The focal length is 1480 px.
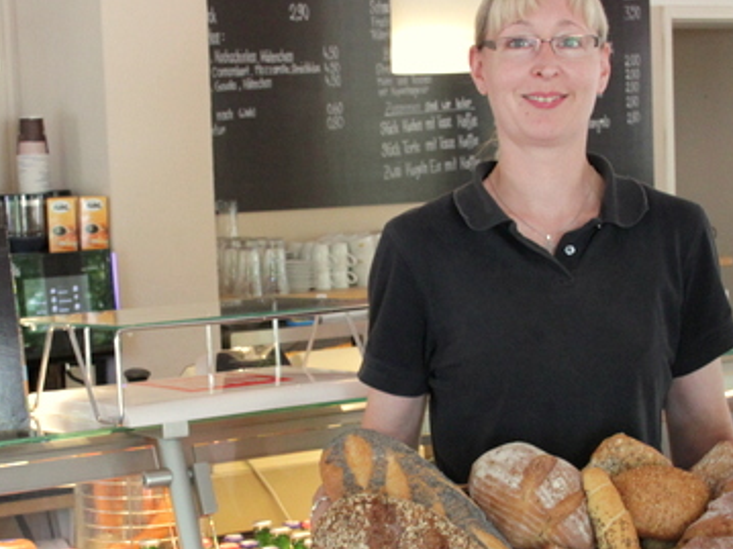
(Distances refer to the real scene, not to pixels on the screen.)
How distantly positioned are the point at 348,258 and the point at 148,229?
2.49 ft

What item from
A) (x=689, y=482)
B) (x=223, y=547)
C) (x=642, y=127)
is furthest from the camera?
(x=642, y=127)

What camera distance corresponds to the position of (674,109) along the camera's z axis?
22.4ft

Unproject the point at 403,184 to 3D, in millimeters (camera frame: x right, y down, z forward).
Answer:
(133, -323, 5379)

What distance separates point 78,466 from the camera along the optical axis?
1890 millimetres

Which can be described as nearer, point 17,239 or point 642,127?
point 17,239

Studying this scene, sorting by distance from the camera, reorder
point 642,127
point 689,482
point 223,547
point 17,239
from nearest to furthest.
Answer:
point 689,482, point 223,547, point 17,239, point 642,127

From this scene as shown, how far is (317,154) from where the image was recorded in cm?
515

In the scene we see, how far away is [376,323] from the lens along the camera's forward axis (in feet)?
6.39

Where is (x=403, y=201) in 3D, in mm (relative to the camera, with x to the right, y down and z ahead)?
(133, -264, 5375)

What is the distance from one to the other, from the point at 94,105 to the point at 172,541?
2.50 m

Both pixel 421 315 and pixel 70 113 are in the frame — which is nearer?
pixel 421 315

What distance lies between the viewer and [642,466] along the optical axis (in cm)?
179

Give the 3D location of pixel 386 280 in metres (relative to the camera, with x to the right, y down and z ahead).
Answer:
(0.03, 0.01, 1.94)

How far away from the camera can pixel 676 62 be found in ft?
22.4

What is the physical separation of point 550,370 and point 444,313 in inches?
6.1

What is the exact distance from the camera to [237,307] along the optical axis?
2.48 metres

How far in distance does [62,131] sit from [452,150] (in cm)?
156

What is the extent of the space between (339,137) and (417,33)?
6.87 ft

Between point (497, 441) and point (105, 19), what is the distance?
2691mm

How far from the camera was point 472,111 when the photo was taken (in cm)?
555

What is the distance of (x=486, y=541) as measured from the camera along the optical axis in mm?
1642

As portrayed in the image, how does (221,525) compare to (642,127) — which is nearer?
(221,525)
